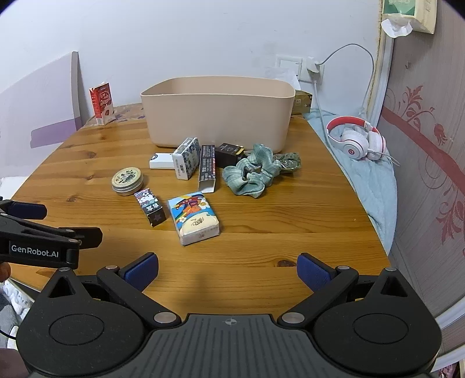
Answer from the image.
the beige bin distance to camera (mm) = 350
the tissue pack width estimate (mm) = 48
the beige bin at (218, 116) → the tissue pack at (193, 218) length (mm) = 195
